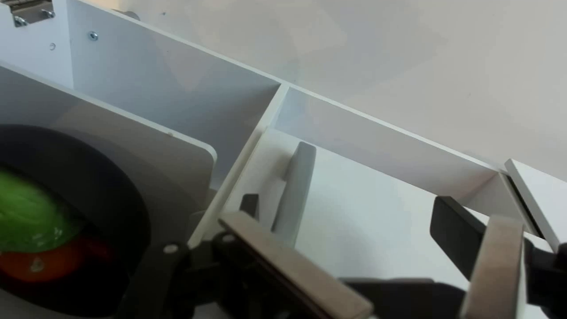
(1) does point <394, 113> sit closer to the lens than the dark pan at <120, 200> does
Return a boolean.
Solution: False
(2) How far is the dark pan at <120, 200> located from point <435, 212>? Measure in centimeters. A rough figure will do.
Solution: Approximately 19 cm
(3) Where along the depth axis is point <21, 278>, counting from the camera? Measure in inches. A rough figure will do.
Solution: Approximately 9 in
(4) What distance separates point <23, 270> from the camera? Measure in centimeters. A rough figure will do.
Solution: Approximately 24 cm
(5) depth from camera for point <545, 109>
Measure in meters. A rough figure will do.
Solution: Approximately 0.37 m
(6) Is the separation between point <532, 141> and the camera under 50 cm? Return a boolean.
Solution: True
